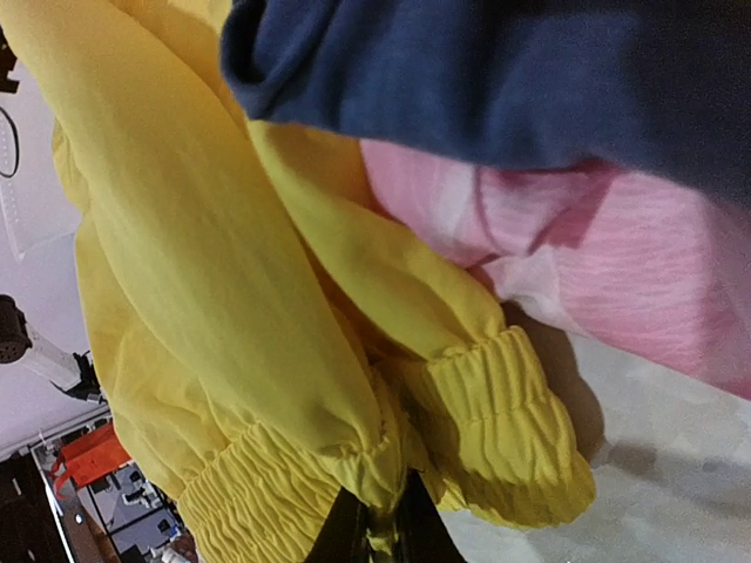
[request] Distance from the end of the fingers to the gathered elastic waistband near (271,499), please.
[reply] Approx. 1.9in
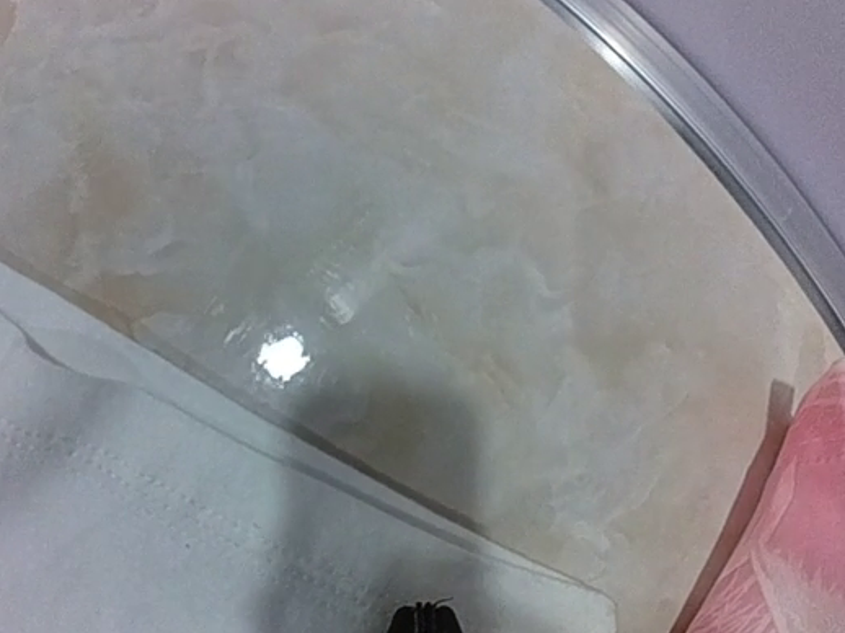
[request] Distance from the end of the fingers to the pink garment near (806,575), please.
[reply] Approx. 3.0in
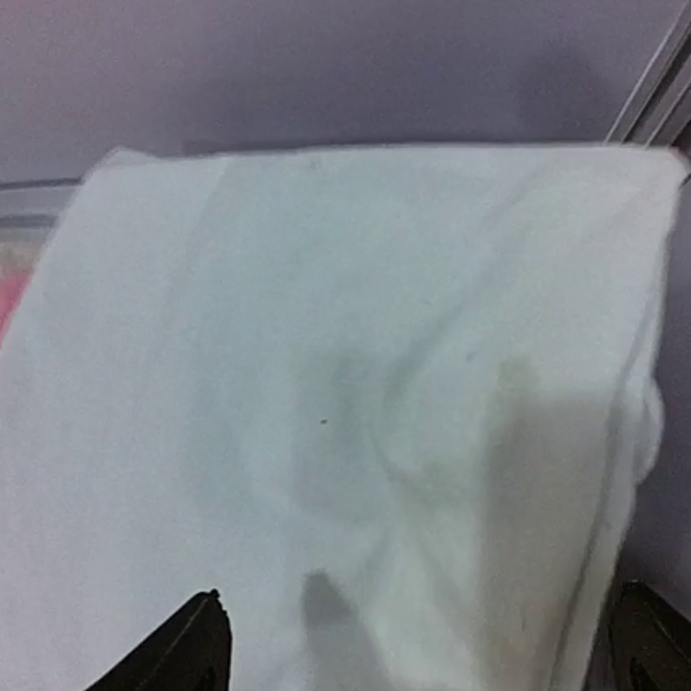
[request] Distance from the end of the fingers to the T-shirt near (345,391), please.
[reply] Approx. 2.6in
